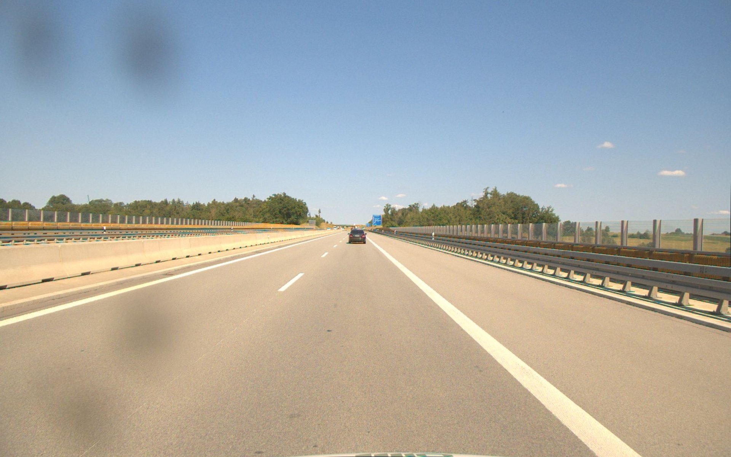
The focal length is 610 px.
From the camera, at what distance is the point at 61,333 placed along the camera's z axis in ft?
29.6

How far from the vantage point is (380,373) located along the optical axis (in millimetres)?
6601

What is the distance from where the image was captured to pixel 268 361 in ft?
23.9

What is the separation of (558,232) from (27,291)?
1849cm

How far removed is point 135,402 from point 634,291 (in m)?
12.4

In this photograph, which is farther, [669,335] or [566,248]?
[566,248]

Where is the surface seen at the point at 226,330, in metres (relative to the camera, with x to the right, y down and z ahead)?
(-2.20, 1.53, 9.32)

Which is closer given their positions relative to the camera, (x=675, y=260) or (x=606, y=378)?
(x=606, y=378)

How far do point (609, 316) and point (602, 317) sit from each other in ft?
0.90

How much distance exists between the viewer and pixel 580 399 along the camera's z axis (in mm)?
5630

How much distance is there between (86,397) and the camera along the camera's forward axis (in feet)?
18.6

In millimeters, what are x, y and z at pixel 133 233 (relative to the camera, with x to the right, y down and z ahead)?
(-22401, 806, 57763)

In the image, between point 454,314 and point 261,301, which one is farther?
point 261,301

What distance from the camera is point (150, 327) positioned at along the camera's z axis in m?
9.60

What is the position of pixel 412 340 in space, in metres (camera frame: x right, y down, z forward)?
(0.57, 1.53, 8.56)

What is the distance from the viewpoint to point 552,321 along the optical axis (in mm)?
10316

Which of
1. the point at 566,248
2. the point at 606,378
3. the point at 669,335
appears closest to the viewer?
the point at 606,378

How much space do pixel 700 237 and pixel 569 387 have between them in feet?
33.1

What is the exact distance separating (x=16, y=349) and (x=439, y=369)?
212 inches

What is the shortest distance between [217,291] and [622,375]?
10654 millimetres

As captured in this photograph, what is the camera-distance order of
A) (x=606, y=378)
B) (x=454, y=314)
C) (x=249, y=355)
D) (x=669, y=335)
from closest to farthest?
(x=606, y=378)
(x=249, y=355)
(x=669, y=335)
(x=454, y=314)

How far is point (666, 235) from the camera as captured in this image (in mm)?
16263

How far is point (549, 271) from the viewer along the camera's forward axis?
21.3 metres
